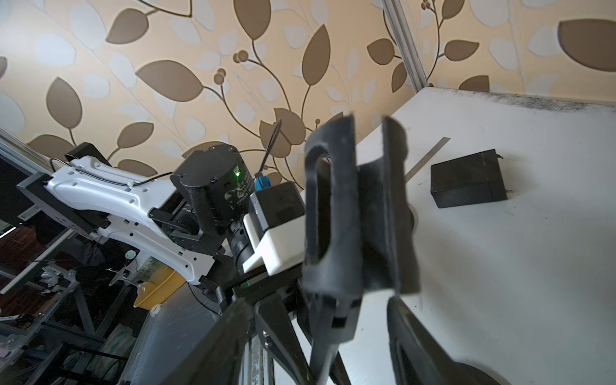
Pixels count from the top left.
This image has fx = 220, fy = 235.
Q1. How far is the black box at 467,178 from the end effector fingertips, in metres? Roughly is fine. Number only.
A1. 0.37

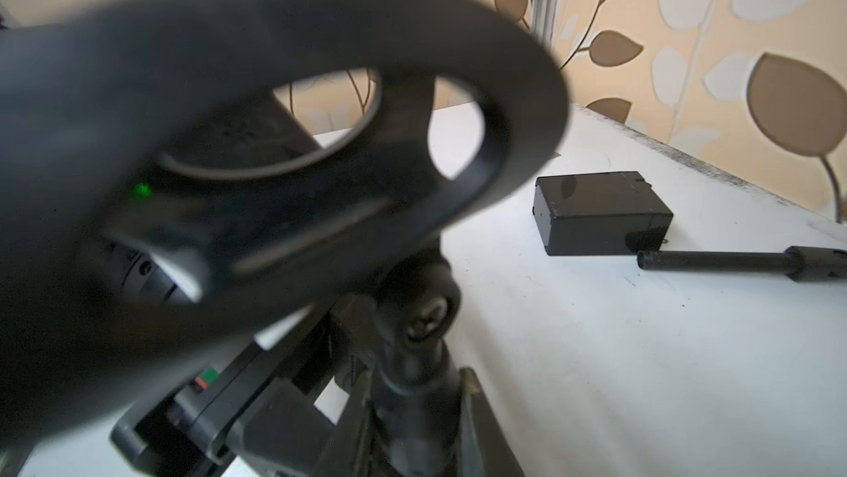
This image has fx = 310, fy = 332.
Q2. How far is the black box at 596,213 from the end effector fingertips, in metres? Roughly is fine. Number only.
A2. 0.25

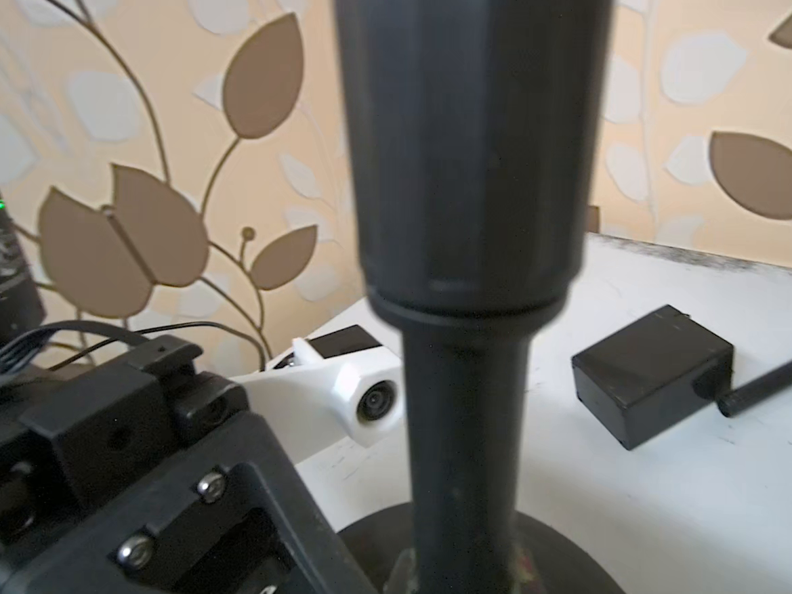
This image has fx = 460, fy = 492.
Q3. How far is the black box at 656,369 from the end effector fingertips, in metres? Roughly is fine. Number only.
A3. 0.29

